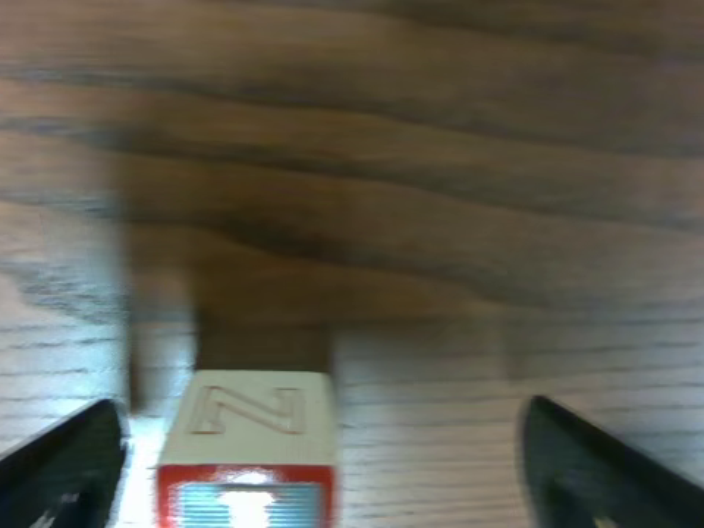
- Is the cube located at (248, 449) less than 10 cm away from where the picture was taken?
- yep
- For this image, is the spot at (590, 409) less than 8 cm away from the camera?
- nope
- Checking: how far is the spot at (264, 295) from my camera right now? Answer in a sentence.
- The depth is 9.8 cm.
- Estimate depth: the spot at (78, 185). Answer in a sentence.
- Its depth is about 8.8 cm.
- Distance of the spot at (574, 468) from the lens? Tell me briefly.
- Close to 7.7 cm.
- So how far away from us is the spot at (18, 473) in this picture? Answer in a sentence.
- Its depth is about 6.2 cm.
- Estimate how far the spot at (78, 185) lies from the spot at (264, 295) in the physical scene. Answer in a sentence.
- They're about 4.2 cm apart.
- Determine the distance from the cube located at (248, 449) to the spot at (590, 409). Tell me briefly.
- 8.3 cm
